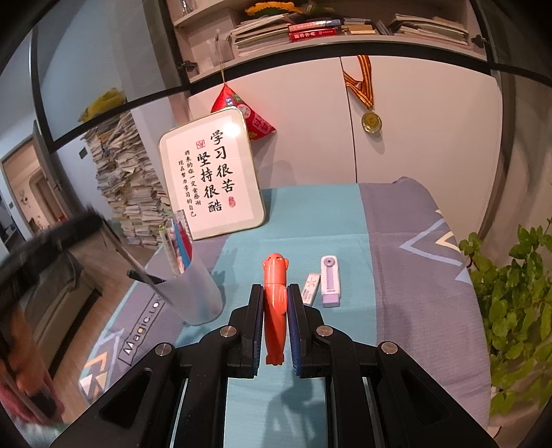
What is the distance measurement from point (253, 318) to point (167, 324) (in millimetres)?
257

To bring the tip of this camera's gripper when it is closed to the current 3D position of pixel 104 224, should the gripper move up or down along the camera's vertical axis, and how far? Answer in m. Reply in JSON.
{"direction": "up", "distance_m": 0.044}

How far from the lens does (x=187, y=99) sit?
0.587 metres

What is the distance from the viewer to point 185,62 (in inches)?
20.02

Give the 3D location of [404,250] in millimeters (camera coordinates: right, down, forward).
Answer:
(193, 23, 273)

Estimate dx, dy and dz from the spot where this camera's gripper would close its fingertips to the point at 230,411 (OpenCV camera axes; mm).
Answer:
(-47, 148, 34)

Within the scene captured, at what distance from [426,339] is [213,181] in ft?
1.375

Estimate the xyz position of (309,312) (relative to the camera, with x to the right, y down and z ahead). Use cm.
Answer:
(1.7, 3.6, 9.5)

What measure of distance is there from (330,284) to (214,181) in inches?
11.03

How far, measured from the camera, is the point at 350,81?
0.424 m

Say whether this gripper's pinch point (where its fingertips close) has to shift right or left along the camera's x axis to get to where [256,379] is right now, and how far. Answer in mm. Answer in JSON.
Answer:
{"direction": "left", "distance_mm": 21}

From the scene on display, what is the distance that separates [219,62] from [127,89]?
381mm

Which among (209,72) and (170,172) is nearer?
(170,172)

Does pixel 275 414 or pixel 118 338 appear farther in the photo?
pixel 118 338

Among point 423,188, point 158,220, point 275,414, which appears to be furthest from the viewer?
point 158,220

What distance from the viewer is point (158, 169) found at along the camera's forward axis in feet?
2.480

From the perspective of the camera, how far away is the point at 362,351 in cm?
6.8

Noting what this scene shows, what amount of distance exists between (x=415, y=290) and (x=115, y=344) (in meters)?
0.458

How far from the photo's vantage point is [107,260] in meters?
1.493

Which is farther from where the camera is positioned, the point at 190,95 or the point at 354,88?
the point at 190,95

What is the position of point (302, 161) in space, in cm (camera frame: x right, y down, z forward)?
(8.8, -23.4, 64.0)

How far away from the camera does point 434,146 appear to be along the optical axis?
0.453 metres

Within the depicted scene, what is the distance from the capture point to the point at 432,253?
253 mm

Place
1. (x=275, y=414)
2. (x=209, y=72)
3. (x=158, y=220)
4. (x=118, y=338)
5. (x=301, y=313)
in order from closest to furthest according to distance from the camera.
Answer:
1. (x=301, y=313)
2. (x=275, y=414)
3. (x=118, y=338)
4. (x=209, y=72)
5. (x=158, y=220)

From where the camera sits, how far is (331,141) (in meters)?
0.566

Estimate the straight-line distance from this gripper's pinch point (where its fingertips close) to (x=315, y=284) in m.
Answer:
0.147

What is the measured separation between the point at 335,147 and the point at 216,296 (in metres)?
0.529
